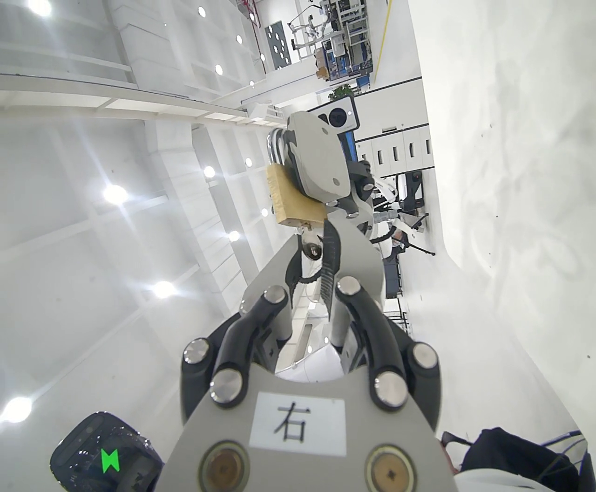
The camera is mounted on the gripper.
**What's the length of the vector from the spot at column 115, row 285 to the spot at column 63, row 268 (metres)?**
0.56

**How far away does the spot at column 63, row 268 sit from the point where this was shot (metres)?**
2.07

**Distance from the spot at column 175, row 23 to the spot at column 368, row 282 (metres)?**
5.36

**Is the spot at column 98, row 37 nearer the camera than the spot at column 175, row 23, or is it the reverse?**
spot at column 98, row 37

**Which is the more distant of the spot at column 143, row 208 and the spot at column 368, row 282?**
spot at column 143, row 208

**Say which is more distant from the camera: the spot at column 333, row 234 or the spot at column 115, row 285.**
spot at column 115, row 285

